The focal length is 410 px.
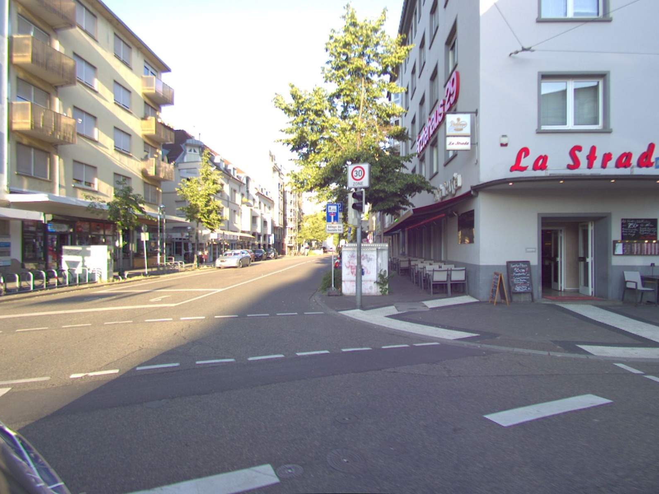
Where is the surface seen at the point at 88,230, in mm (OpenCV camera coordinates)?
(-14543, -977, 25538)

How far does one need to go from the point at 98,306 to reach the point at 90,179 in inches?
690

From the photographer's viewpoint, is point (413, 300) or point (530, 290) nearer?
point (530, 290)

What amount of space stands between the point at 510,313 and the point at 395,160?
6753 millimetres

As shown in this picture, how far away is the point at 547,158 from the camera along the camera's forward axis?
10.1 meters

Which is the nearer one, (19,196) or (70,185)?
(19,196)

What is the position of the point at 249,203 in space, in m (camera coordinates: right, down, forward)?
(-11.33, -5.95, 59.18)

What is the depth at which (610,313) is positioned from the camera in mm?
9913

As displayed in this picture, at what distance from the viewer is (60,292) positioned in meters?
15.5

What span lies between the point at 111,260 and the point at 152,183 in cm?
1582

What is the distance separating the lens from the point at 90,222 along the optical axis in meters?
25.8

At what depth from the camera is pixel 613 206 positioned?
1121cm

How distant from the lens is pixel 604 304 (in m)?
10.8

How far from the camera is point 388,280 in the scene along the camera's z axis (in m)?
13.0

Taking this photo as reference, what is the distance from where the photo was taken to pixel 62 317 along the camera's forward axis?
387 inches

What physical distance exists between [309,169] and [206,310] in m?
7.51

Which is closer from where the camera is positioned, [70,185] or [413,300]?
[413,300]

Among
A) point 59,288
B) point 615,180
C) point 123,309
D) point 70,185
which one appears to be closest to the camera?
point 615,180

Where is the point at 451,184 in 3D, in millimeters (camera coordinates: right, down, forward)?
(4408, -2193, 14646)

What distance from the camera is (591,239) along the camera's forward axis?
43.2 ft

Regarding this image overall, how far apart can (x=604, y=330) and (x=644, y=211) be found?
207 inches

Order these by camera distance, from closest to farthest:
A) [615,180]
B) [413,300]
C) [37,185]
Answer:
[615,180] < [413,300] < [37,185]

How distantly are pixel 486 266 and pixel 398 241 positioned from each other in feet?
77.1
